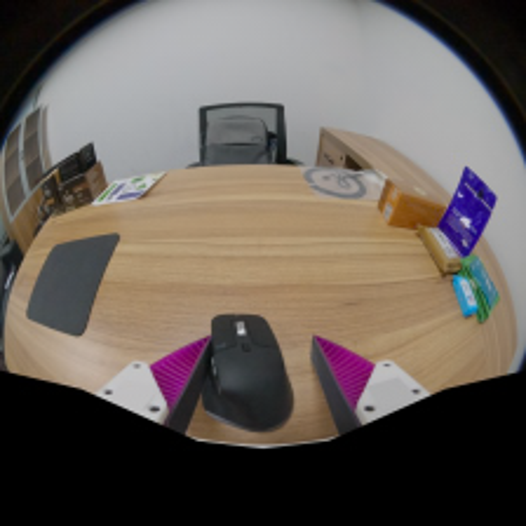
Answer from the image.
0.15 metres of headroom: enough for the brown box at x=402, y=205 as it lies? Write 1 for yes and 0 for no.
1
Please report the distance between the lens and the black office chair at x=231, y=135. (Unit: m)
0.757
